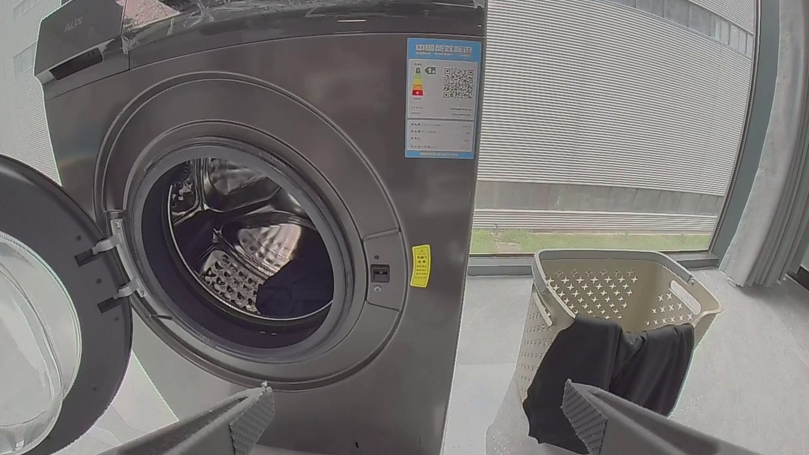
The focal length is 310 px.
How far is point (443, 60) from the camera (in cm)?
25.4
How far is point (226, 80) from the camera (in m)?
0.260
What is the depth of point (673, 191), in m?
1.158
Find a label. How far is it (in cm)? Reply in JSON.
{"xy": [443, 96], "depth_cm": 26.8}
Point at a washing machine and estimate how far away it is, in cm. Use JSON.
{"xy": [378, 337], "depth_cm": 40.2}
